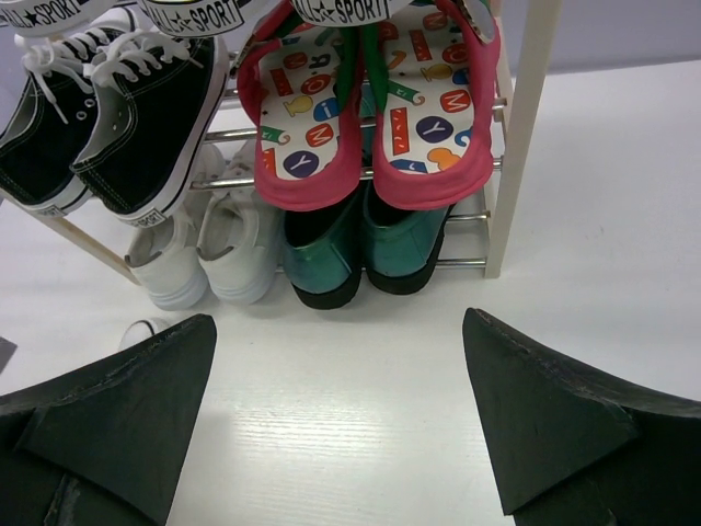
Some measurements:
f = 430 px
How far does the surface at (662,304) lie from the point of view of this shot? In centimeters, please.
Roughly 43.4 cm from the viewpoint.

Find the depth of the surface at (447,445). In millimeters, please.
Approximately 414 mm.

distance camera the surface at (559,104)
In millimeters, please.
Looks like 579 mm.

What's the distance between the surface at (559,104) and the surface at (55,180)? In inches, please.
I get 23.2 in.

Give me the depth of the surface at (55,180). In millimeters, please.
Its depth is about 361 mm.

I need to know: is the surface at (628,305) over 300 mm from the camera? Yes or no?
yes

